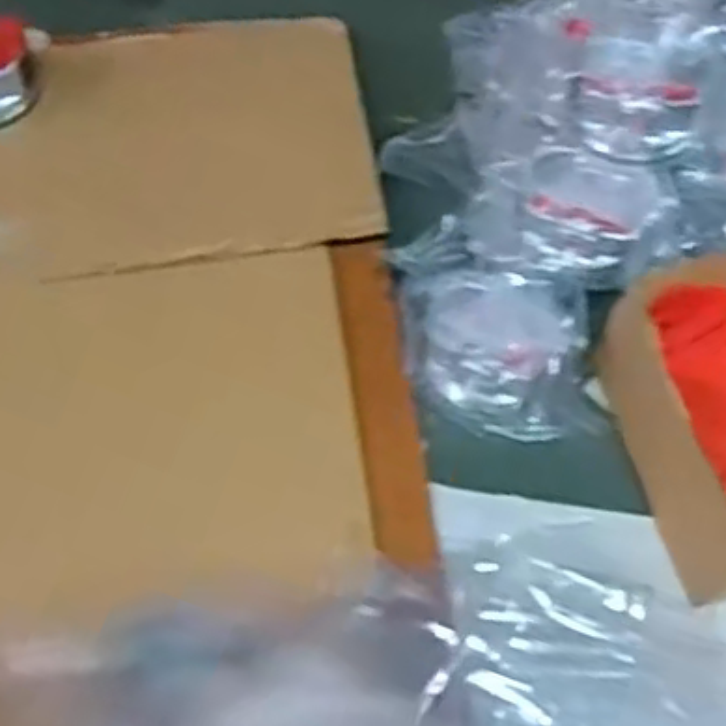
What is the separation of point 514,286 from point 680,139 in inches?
4.62

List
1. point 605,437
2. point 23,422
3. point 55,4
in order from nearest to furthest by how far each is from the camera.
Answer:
point 23,422, point 605,437, point 55,4

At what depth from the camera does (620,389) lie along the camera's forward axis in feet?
1.869

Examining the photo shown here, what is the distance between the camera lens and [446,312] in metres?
0.583

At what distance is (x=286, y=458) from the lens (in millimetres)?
620

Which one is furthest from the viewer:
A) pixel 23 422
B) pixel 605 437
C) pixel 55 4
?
pixel 55 4

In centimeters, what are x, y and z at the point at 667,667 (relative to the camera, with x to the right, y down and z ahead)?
(15.1, 15.0, 54.3)

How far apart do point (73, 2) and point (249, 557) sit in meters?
0.418

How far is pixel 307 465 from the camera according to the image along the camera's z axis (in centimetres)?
62.5

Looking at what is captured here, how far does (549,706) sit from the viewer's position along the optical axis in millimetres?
533

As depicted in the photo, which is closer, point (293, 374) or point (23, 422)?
point (23, 422)

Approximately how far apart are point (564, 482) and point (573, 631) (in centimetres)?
9.6

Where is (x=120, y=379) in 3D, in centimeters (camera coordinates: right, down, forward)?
(-12.7, 0.8, 56.1)

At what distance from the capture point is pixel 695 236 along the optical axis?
1.974ft

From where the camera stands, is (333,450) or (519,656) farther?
(333,450)

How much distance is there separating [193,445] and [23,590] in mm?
116

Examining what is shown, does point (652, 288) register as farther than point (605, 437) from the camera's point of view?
No

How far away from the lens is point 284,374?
2.023 ft

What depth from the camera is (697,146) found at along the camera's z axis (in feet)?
1.861

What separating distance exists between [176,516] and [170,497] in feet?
0.036

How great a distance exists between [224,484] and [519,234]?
0.217 meters

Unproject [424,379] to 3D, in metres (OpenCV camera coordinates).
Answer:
(0.034, 0.009, 0.589)

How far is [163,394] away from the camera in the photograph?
1.901 ft
